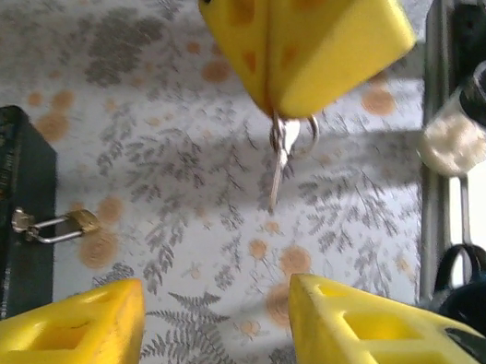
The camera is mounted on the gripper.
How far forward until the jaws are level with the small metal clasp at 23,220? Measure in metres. 0.187 metres
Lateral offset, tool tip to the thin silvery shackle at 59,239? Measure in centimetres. left by 14.0 centimetres
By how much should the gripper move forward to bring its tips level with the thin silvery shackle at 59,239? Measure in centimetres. 19.5 centimetres
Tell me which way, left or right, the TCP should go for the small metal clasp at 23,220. left
